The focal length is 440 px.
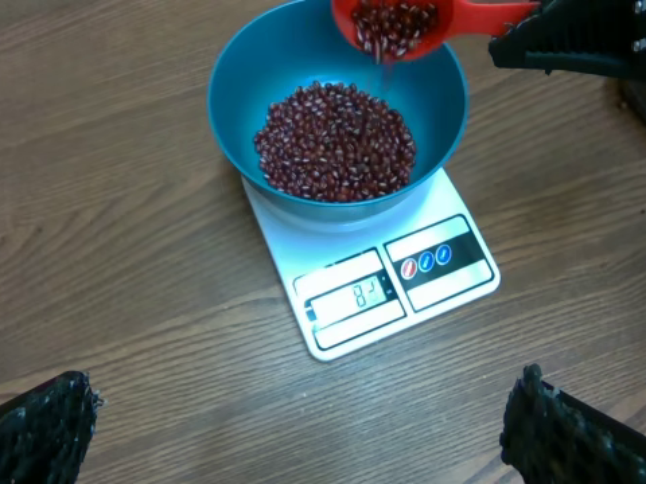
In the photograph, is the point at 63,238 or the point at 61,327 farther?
the point at 63,238

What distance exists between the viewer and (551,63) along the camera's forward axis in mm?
226

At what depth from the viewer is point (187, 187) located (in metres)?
0.371

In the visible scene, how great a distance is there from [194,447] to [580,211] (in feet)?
1.148

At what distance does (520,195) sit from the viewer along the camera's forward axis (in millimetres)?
370

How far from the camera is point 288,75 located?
0.348 metres

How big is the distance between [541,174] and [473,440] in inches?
8.85

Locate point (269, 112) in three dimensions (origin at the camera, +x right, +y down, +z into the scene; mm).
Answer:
(-42, -103, 345)

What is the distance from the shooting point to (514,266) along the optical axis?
346 mm

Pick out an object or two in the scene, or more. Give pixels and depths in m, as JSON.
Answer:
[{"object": "display", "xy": [353, 296], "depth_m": 0.318}]

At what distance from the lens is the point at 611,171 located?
37.9 cm

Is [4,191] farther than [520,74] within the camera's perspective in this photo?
No

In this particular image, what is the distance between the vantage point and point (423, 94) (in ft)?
1.080

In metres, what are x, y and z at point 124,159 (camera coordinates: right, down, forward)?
(-0.177, -0.074, 0.382)

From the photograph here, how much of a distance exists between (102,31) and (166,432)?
1.295 feet

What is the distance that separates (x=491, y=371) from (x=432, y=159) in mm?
158

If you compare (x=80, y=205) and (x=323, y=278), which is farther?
(x=80, y=205)

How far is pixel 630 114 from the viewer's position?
0.401 metres
